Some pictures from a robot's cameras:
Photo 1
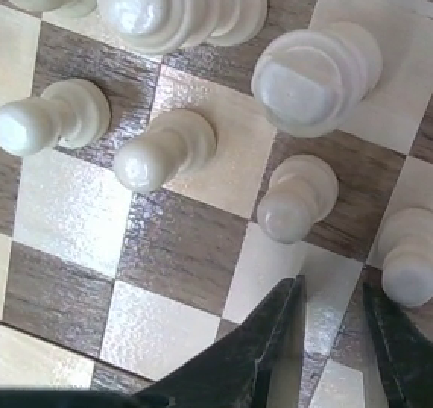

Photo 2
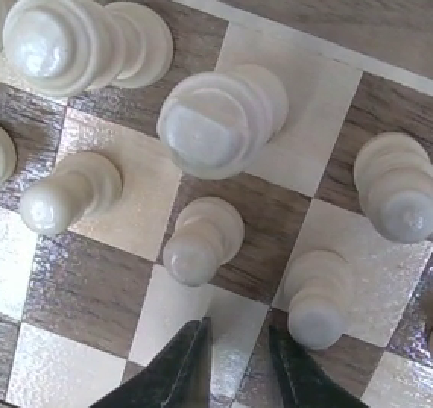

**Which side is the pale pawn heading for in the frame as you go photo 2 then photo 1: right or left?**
right

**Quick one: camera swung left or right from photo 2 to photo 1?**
left

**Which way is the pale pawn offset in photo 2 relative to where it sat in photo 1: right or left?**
left

